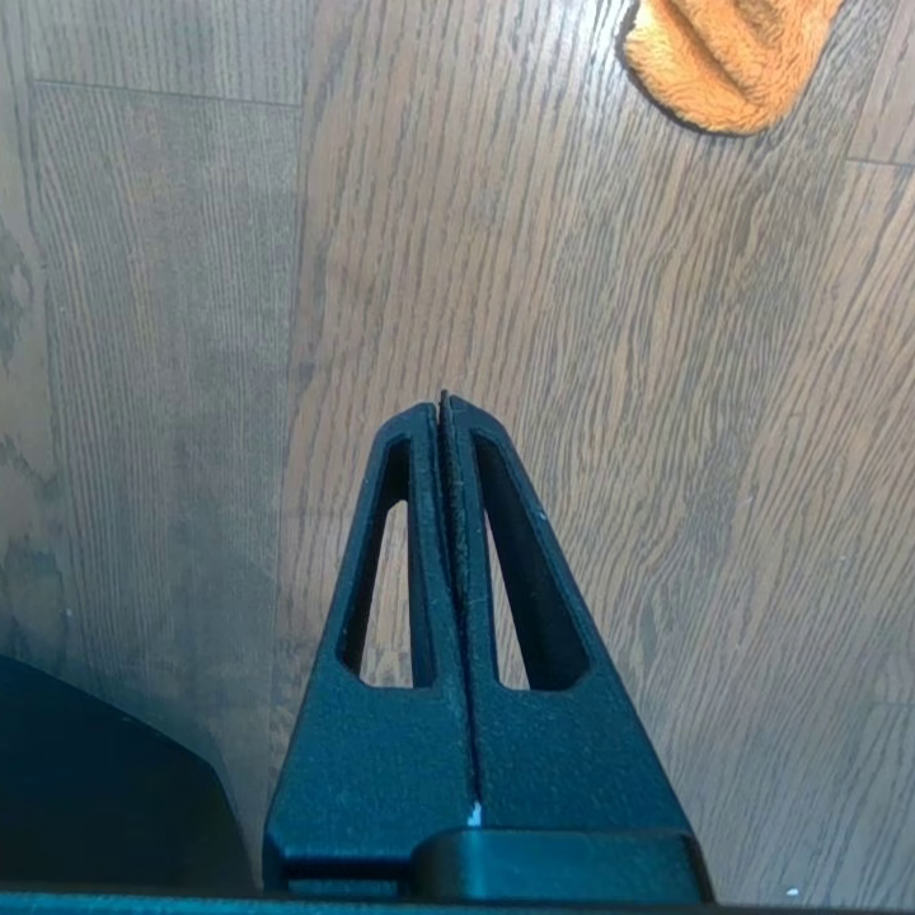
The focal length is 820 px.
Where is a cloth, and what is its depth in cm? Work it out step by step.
Position in the image: (727, 57)
Edges: (627, 67), (815, 67)
Size in pixels = 815 − 627 = 188 px
Physical size ≈ 7.3 cm
Distance from the camera = focal length × physical size / size in pixels = 820 × 7.3 / 188 = 31.8 cm
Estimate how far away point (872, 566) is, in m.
0.472
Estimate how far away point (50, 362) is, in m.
0.438
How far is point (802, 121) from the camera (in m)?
0.366
